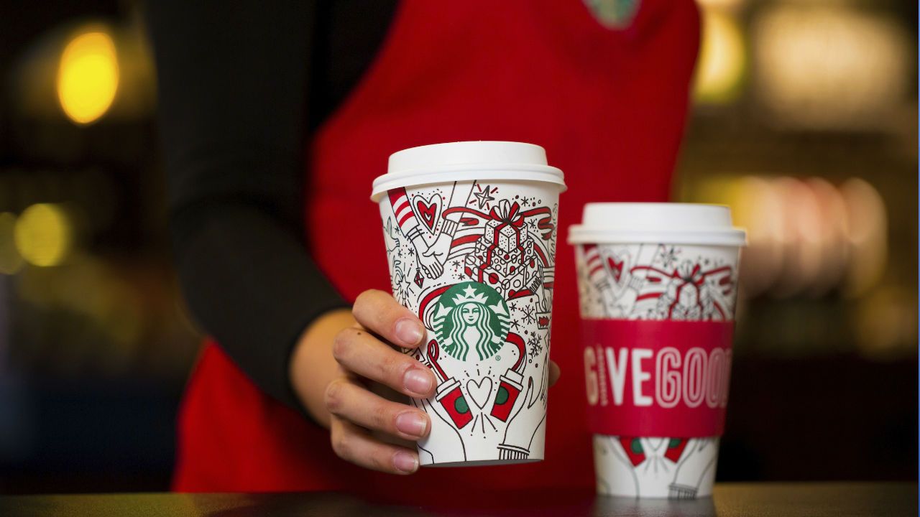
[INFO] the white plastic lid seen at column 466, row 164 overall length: 8.9 cm
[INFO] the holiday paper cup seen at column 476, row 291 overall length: 15.5 cm
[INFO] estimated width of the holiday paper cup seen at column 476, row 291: 7.5 cm
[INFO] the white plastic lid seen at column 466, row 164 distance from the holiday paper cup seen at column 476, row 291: 6.1 cm
